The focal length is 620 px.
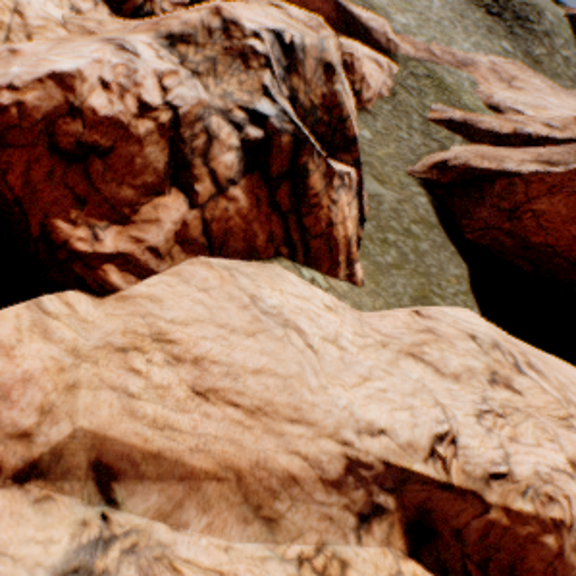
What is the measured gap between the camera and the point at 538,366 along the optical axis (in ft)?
64.6

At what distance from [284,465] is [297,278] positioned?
6.22 m

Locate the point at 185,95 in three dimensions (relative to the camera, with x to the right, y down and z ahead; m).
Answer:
(-2.87, -5.26, 16.75)

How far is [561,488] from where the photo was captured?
14.5 meters

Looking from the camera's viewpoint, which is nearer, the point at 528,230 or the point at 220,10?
the point at 220,10

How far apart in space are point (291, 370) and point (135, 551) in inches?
219

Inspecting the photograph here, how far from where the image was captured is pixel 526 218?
28522 mm

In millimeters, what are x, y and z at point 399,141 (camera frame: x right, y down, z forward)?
(5581, -7658, 33776)

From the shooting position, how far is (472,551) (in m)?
13.7

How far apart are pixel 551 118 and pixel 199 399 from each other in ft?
120

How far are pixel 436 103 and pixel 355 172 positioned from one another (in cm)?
1872

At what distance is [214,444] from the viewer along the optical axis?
12391 mm

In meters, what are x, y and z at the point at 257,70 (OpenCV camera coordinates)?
(-1.04, -6.51, 18.69)

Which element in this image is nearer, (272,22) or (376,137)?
(272,22)

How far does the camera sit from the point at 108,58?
15284 mm

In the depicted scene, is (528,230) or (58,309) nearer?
(58,309)

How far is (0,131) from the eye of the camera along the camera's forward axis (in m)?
13.2

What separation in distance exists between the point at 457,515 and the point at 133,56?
13.7 m

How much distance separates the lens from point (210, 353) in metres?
13.6

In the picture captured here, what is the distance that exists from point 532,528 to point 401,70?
105 feet

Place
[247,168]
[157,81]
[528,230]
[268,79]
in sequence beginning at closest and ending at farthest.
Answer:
[157,81] < [247,168] < [268,79] < [528,230]

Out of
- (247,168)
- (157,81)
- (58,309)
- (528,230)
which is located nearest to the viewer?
(58,309)

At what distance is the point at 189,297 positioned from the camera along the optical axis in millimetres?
14814
